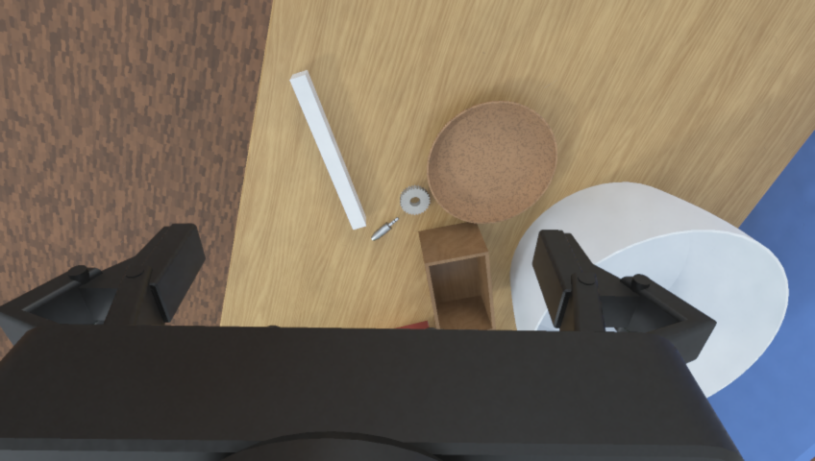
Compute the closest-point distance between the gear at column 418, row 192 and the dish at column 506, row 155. 9 millimetres
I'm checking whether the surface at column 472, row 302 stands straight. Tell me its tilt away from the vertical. 1°
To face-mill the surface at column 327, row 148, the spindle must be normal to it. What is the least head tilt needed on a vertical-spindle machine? 1°
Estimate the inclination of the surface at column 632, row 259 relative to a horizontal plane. 0°
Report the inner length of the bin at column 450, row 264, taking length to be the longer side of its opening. 104 millimetres
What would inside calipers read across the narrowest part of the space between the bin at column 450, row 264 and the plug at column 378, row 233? 29 millimetres
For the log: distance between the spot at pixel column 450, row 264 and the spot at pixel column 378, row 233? 99 millimetres
